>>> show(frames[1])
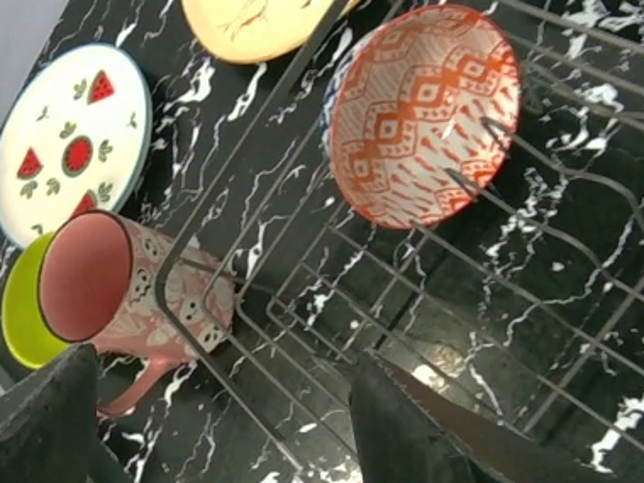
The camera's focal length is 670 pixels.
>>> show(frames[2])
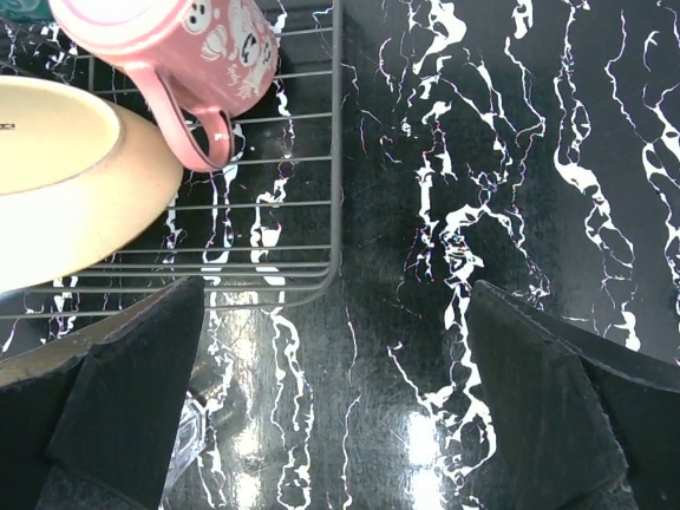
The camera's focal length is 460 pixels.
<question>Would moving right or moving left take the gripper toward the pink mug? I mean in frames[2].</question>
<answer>left</answer>
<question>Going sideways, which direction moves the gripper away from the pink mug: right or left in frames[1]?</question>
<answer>right</answer>
